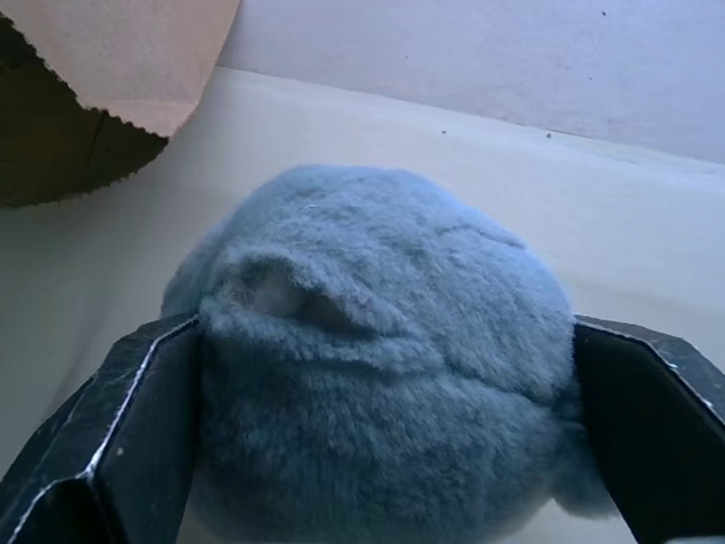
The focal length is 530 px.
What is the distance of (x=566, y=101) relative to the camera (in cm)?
17.2

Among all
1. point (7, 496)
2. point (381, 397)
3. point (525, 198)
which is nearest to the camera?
point (7, 496)

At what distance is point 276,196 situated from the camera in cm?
9.8

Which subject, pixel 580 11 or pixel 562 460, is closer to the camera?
pixel 562 460

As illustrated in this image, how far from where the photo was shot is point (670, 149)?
16.2 centimetres

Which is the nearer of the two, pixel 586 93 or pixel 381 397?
pixel 381 397

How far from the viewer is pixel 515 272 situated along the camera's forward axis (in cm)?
8.5

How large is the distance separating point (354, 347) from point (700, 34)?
0.628 ft

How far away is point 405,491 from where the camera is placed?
0.073 m

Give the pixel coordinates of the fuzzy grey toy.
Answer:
[378, 353]

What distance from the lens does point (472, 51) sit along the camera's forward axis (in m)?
0.183

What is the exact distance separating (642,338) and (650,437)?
14 mm

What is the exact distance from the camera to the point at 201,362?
0.085 m

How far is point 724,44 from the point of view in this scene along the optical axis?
187 millimetres

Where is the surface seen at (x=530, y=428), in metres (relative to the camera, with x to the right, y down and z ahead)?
(0.025, 0.023, 0.079)

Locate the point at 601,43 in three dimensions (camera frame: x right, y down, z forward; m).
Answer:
(0.083, -0.080, 0.186)

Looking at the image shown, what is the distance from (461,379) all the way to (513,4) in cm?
17.0

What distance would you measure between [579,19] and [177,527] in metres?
0.204
